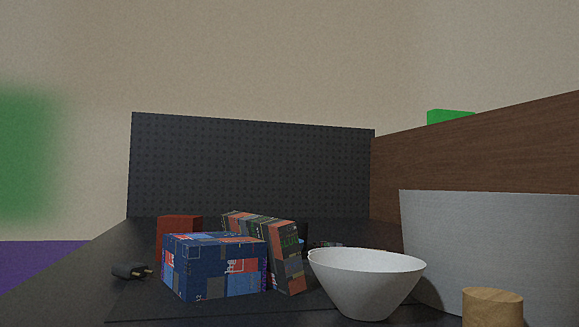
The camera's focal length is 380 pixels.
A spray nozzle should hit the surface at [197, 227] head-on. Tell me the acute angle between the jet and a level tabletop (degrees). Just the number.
0
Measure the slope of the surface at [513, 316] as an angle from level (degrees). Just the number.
90
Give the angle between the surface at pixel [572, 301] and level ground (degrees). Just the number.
83
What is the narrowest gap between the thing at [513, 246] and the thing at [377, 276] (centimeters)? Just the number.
1.8
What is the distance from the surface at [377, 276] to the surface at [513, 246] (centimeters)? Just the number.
14.4
